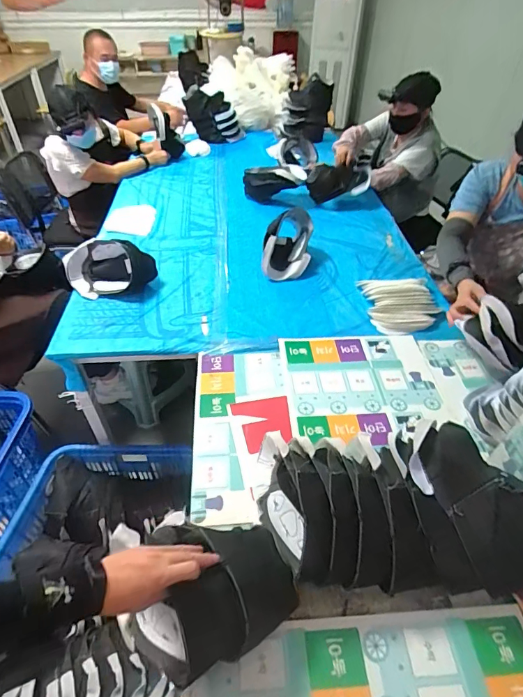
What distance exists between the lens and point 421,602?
2.191 feet

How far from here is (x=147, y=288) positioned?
132.3cm

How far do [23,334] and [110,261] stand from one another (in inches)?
17.54

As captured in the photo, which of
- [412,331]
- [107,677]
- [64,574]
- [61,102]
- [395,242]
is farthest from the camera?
[61,102]

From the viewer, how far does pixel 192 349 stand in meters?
1.135

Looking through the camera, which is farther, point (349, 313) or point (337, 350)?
point (349, 313)

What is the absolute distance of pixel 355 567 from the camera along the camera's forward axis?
0.638 metres

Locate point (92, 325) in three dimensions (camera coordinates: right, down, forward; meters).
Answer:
(-0.502, -0.067, 1.197)

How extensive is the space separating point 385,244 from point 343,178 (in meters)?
0.485

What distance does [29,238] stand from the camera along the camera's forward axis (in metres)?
2.318

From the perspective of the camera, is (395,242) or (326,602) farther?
(395,242)

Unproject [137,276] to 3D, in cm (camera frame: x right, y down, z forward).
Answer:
(-41.0, -23.8, 132.8)

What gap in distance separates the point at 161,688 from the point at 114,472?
26.40 inches

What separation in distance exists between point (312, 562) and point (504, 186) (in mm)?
1293

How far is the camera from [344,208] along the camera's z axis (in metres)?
1.846

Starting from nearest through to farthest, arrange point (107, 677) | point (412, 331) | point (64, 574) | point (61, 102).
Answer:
point (64, 574), point (107, 677), point (412, 331), point (61, 102)

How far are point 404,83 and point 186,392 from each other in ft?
5.770

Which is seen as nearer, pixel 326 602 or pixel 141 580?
pixel 141 580

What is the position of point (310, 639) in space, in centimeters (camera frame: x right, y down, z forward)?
(7.8, 46.1, 63.9)

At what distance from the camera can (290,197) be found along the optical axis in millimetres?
1873

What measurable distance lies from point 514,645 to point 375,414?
0.476m

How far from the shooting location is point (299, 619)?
0.660 meters

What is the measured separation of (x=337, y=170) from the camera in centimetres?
183.2
